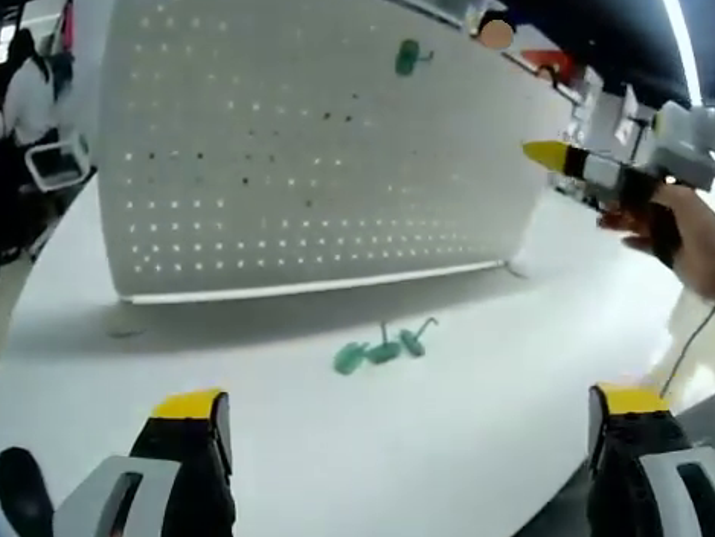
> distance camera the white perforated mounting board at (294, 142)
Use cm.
31.9 cm.
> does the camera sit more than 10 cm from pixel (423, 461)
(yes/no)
Yes.
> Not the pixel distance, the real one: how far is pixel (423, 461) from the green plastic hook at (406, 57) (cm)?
41.7 cm.
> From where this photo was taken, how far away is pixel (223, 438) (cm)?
9.0 cm.
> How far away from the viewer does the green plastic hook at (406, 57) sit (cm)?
30.6 cm.
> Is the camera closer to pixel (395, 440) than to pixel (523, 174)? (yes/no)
Yes.
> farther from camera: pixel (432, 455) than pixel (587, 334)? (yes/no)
No.
